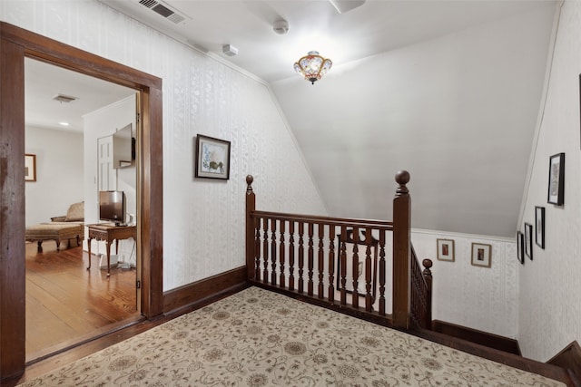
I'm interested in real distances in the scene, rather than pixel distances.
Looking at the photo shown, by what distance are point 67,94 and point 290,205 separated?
3.75 meters

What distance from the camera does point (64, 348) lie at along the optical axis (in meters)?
1.99

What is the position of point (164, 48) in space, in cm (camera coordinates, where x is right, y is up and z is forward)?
(-115, 133, 255)

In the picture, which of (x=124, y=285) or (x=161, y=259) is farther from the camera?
(x=124, y=285)

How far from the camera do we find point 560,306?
204 centimetres

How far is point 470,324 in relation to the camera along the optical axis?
447cm

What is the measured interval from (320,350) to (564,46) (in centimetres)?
284

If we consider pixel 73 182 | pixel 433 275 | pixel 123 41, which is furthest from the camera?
pixel 73 182

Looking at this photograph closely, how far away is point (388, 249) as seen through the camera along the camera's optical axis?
5289 millimetres

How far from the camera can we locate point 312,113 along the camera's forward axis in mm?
3934

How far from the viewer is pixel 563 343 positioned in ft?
6.28

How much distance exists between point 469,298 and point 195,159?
467cm

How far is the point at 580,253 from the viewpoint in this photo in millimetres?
1671

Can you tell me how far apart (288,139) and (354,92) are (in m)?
1.28

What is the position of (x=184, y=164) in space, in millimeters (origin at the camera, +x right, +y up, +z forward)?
(-1046, 287, 2748)

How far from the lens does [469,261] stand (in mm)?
4492

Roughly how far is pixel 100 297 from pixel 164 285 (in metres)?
1.07

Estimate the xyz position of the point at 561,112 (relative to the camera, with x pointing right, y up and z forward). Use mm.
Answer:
(2043, 609, 2096)

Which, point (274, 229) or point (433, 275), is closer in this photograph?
point (274, 229)

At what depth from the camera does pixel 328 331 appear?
2.19 metres

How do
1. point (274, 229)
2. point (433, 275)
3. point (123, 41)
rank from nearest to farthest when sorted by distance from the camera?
1. point (123, 41)
2. point (274, 229)
3. point (433, 275)

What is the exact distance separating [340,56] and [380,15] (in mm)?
728

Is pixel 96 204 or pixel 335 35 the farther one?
pixel 96 204
